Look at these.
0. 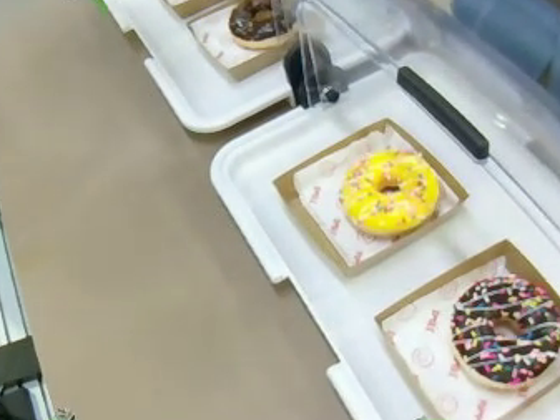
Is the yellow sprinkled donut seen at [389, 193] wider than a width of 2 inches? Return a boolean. true
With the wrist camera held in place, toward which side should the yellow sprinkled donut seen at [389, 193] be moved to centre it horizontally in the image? left
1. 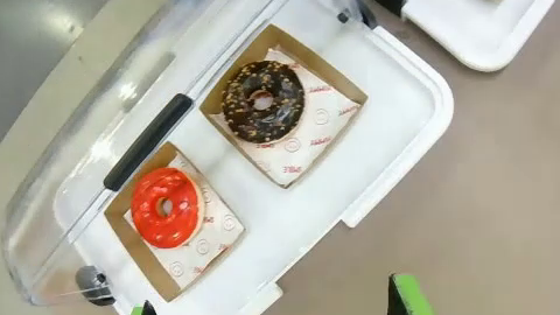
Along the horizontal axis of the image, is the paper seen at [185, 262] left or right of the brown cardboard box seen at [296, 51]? left
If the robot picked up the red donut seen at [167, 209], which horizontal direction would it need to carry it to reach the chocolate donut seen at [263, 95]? right
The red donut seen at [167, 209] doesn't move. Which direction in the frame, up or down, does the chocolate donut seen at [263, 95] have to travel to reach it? down
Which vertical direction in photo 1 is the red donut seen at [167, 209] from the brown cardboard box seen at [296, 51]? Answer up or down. down
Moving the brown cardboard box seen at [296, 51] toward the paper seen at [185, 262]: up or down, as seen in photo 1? down
